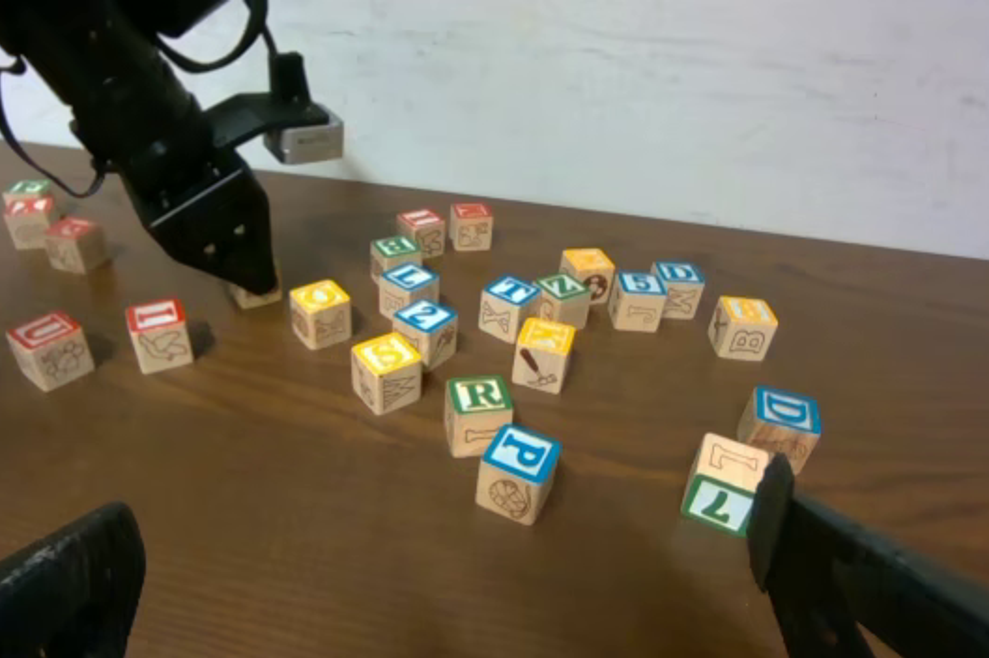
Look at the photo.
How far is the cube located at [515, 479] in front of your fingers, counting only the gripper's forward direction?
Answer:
around 149mm
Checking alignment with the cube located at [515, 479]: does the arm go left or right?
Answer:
right
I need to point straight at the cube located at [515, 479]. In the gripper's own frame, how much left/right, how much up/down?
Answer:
right 32mm, down 101mm
